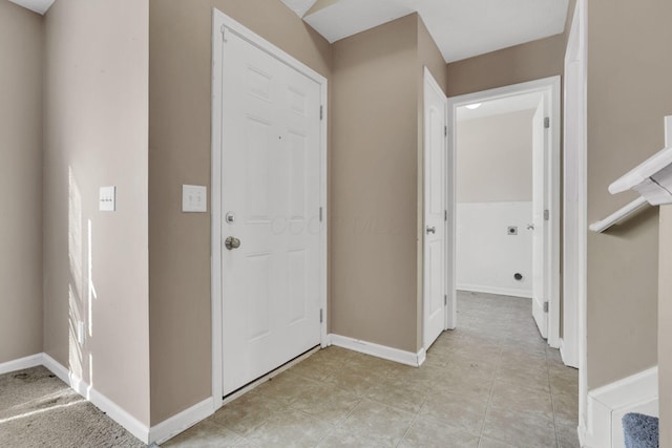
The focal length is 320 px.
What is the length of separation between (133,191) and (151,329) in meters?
0.61

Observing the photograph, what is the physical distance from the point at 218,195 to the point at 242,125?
0.44 meters

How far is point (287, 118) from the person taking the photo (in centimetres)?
217

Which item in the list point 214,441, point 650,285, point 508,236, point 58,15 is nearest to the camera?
point 650,285

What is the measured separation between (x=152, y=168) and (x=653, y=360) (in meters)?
2.13

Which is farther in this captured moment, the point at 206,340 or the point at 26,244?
the point at 26,244

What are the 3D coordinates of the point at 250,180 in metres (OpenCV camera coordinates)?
(-0.50, -0.25, 1.89)

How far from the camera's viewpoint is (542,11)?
7.29 feet

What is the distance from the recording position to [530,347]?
2.52 m

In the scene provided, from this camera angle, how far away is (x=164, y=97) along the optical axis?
1.44 meters

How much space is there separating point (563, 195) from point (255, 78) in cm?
234

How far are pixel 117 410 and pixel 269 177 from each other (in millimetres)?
1426

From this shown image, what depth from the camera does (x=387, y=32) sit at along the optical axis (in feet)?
7.62

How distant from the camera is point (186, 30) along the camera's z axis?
1.53m

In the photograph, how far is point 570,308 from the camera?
2303 millimetres

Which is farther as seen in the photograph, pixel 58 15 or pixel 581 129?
pixel 58 15

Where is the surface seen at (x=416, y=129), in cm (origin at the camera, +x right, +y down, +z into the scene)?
(55, -64, 221)

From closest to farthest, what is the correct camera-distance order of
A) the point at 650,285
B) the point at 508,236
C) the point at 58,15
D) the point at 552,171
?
the point at 650,285 → the point at 58,15 → the point at 552,171 → the point at 508,236

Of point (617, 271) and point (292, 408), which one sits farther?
point (292, 408)

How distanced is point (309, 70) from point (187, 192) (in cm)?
135

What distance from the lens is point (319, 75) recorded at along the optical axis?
8.05 ft

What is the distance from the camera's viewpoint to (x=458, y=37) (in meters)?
2.52

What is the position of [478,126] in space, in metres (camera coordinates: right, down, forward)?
(1.97, -1.35, 4.50)
